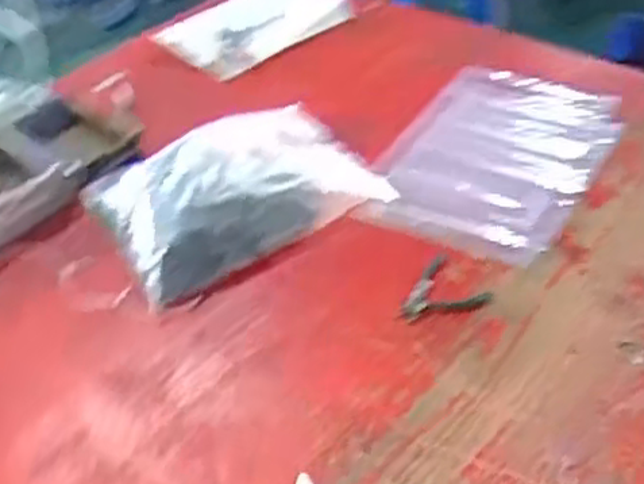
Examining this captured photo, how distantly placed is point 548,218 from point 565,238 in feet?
0.119

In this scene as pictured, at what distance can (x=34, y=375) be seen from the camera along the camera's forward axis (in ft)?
3.472

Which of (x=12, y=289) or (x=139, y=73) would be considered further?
(x=139, y=73)

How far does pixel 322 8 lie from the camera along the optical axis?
1577 mm

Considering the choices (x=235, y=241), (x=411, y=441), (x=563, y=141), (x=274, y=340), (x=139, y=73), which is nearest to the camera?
(x=411, y=441)

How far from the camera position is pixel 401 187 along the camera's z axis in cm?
123.4

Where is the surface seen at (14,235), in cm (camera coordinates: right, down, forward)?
(-42.3, -0.8, 121.5)

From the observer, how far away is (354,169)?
124.9 cm

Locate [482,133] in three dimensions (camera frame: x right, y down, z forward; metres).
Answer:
(0.245, -0.166, 1.326)

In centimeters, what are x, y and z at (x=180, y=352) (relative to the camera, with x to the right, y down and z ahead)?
(-17.0, 13.2, 105.2)

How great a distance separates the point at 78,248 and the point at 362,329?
405 millimetres

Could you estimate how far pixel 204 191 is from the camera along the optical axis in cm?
117.0

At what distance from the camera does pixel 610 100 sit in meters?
1.383

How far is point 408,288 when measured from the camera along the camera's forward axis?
112.3cm

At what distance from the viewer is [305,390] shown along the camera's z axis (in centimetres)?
99.9

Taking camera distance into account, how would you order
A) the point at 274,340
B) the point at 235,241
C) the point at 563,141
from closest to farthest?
the point at 274,340 < the point at 235,241 < the point at 563,141

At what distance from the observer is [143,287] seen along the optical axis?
3.697 ft

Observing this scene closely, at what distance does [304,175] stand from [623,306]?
0.455 m

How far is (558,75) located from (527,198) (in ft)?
1.085

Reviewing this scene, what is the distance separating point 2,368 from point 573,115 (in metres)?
0.902

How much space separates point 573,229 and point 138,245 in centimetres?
58.2

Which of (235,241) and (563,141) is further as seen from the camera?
(563,141)

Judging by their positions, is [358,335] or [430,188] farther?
[430,188]
